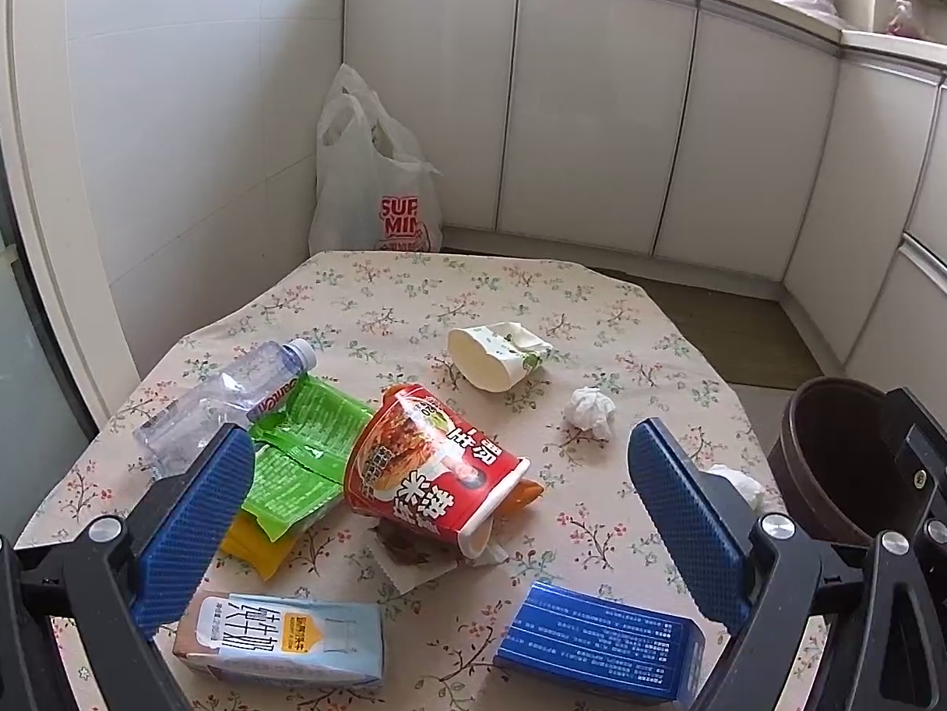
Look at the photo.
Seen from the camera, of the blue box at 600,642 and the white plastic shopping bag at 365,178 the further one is the white plastic shopping bag.
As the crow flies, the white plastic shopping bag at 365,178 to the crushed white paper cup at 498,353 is 63 cm.
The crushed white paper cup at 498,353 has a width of 9 cm.
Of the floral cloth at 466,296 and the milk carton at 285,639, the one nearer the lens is the milk carton.
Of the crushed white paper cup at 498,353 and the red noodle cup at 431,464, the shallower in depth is the red noodle cup.
